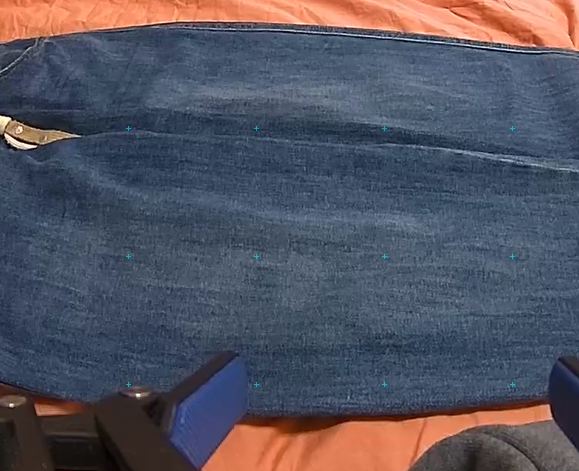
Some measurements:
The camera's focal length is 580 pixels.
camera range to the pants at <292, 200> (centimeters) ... 42.3
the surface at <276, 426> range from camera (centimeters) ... 34.1
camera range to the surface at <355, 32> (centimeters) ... 57.4
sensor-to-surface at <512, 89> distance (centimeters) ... 50.9
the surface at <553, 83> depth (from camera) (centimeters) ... 51.0
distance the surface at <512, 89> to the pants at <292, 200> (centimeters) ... 25.3
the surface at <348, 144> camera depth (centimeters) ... 45.1
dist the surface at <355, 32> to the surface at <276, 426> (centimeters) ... 41.0
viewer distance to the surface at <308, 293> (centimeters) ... 37.5
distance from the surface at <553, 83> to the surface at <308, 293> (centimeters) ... 33.7
